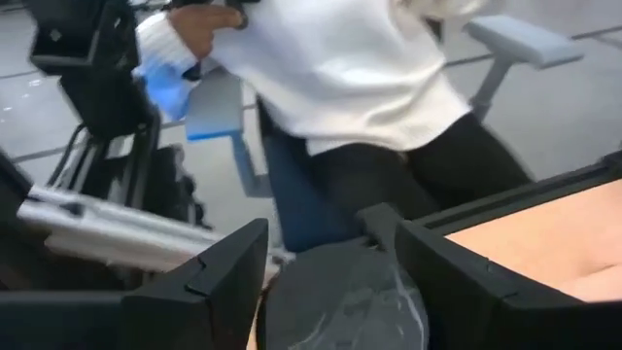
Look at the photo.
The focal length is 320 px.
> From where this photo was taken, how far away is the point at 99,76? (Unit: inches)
Estimated at 11.4 inches.
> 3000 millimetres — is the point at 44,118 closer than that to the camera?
Yes
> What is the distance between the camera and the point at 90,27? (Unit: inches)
I'd estimate 10.3 inches.
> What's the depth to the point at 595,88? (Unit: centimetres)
It's 179.2 centimetres away.
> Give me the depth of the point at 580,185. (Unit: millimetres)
Looks like 249 millimetres.
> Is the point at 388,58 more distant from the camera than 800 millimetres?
No
